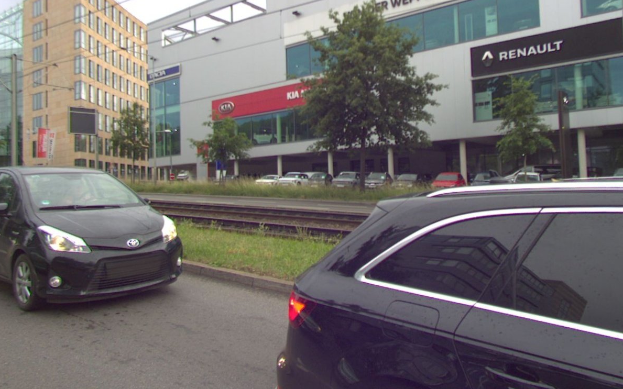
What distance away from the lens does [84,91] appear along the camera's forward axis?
71.7 m

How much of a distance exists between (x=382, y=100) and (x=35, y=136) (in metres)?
63.8

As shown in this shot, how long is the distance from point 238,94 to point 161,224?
154ft

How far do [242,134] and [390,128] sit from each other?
11.7 m

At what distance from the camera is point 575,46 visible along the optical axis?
31.4m

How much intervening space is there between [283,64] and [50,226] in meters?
43.5

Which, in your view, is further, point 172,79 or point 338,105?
point 172,79

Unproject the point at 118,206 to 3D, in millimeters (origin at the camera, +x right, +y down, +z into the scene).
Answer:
(-2297, 134, 6290)

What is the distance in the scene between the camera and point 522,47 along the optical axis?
33.5 m

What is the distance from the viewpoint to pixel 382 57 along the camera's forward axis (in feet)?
87.5

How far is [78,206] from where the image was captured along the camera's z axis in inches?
235

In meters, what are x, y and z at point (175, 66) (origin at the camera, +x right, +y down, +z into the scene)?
(-15.15, -13.93, 57.90)

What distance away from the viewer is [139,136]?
46142 millimetres

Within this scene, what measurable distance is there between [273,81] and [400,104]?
69.4 feet

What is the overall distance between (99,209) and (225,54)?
1928 inches

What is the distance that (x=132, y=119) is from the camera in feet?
150

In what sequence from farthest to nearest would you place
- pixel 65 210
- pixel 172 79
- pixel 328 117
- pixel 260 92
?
pixel 172 79
pixel 260 92
pixel 328 117
pixel 65 210

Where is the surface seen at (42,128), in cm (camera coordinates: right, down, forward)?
(-3916, -942, 7637)

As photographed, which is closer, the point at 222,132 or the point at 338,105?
the point at 338,105

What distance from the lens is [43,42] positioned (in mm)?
76481

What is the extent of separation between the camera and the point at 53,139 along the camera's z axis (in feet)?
227

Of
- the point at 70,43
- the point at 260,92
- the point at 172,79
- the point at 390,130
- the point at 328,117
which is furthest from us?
the point at 70,43

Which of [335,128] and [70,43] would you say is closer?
[335,128]
